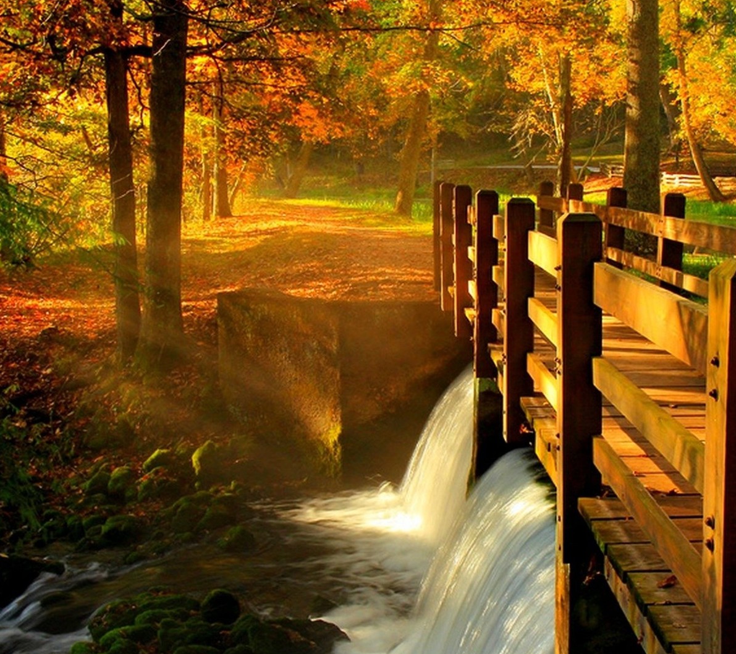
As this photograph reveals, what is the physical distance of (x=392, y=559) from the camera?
10987 millimetres

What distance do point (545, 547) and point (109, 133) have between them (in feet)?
33.5

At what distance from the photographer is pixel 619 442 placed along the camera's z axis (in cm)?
603

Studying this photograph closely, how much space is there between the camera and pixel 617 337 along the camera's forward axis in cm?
948

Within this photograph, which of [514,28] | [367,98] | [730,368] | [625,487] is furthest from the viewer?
[367,98]

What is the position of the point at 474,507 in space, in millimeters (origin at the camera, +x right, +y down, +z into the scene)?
(867, 1465, 9020)

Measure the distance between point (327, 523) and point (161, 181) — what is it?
17.4 ft

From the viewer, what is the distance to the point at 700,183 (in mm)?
46536

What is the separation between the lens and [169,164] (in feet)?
48.4

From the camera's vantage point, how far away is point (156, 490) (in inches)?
522

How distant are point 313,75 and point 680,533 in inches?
543

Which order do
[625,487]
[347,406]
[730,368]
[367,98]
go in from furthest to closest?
[367,98]
[347,406]
[625,487]
[730,368]

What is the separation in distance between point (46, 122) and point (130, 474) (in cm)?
601

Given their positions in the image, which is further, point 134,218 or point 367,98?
point 367,98

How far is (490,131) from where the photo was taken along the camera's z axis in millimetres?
68033

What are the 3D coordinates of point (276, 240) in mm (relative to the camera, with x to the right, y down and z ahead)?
(-1891, -1783, 23286)

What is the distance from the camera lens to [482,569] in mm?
7732

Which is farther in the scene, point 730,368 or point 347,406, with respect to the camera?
point 347,406

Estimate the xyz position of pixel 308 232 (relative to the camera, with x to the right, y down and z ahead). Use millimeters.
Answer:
(-1266, -2014, 24036)

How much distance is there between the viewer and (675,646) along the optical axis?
3631mm

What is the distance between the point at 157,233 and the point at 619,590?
1133cm

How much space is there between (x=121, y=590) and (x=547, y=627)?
18.5ft

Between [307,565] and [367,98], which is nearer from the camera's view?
[307,565]
